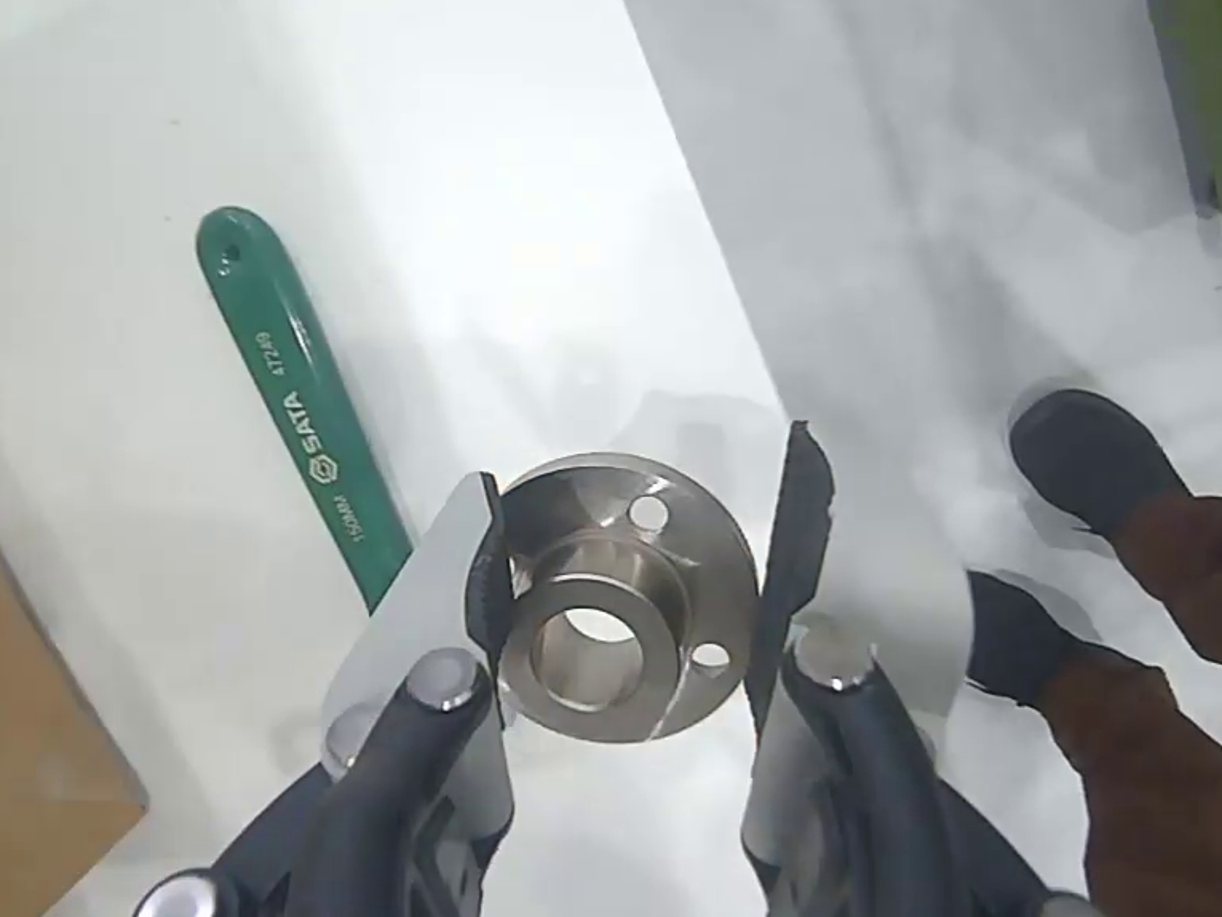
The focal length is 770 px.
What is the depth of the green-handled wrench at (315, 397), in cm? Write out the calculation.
True size ≈ 2.1 cm
Edges: (271, 419), (346, 383)
Size in the image = √((346 - 271)² + (419 - 383)²) = 83 px
Distance = focal length · true size / size in the image = 770 · 2.1 / 83 = 19.5 cm
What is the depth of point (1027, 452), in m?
0.744
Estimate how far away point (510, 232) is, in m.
0.180
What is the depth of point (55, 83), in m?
0.186
